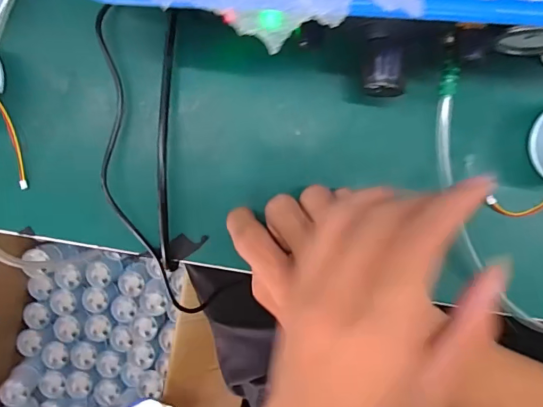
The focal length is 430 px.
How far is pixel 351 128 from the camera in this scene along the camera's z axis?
272 millimetres

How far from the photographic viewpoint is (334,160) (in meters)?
0.27

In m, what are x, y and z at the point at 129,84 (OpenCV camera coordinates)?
(-0.095, -0.080, 0.276)

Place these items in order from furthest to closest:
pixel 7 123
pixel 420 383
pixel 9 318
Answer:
pixel 9 318 > pixel 7 123 > pixel 420 383

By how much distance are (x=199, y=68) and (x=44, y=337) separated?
0.79 m

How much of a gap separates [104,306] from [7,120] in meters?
0.68

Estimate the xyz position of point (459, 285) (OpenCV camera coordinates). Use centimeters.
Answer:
(7.3, 3.2, 17.2)

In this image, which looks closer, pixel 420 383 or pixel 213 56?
pixel 420 383

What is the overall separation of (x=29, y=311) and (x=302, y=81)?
2.693 ft

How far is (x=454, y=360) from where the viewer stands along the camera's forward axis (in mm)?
178

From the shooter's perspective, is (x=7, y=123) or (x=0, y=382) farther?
(x=0, y=382)

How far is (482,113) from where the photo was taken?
10.64 inches

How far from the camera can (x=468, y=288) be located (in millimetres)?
173

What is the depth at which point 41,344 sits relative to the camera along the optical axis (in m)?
0.85

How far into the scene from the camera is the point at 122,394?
873mm

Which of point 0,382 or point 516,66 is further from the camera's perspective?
point 0,382

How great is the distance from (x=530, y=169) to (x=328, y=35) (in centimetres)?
15.3

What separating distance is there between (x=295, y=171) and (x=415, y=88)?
0.303 ft

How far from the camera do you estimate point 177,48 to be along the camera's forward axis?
0.27m

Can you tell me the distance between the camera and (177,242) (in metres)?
0.27

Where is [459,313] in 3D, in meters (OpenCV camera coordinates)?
(0.074, 0.042, 0.173)

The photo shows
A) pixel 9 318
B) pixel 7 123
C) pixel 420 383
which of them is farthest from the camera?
pixel 9 318

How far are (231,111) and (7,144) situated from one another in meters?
0.14
